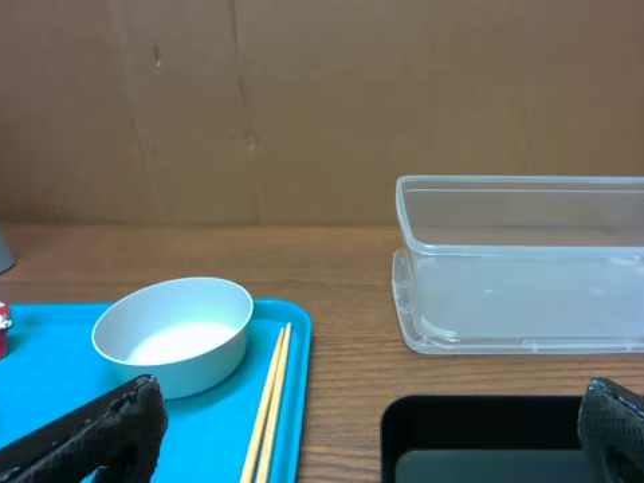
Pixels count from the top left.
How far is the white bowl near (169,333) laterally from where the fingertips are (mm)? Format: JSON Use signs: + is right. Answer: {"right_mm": -184}
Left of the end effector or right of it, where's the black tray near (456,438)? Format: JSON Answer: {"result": "right"}
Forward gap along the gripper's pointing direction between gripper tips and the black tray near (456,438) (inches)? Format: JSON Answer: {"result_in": 5.3}
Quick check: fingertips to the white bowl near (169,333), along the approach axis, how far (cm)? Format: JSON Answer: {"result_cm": 25.0}
